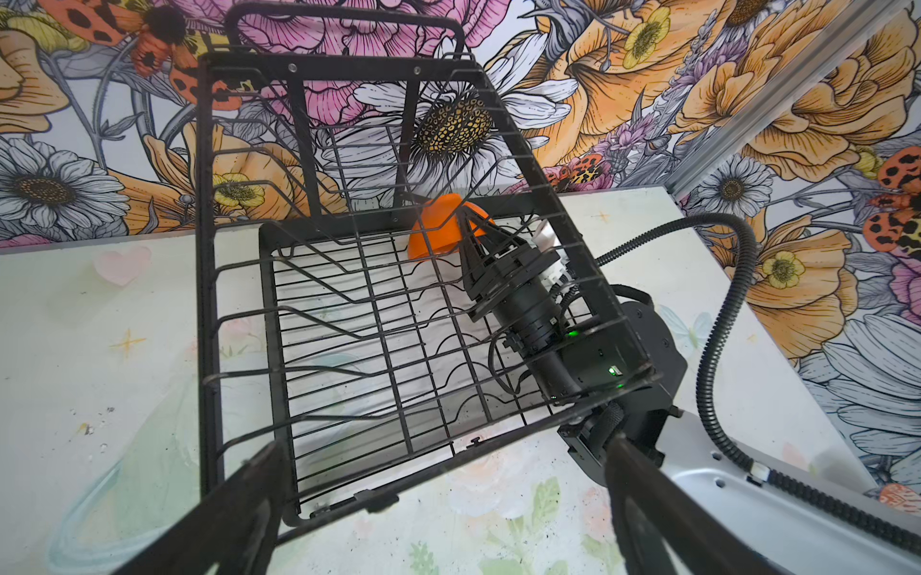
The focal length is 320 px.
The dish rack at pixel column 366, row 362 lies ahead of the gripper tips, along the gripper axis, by 24 centimetres.
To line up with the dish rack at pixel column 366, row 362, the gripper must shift left.
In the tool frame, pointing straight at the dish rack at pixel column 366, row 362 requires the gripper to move down.
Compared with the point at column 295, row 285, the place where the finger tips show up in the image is lower.
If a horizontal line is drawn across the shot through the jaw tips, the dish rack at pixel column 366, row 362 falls above it.
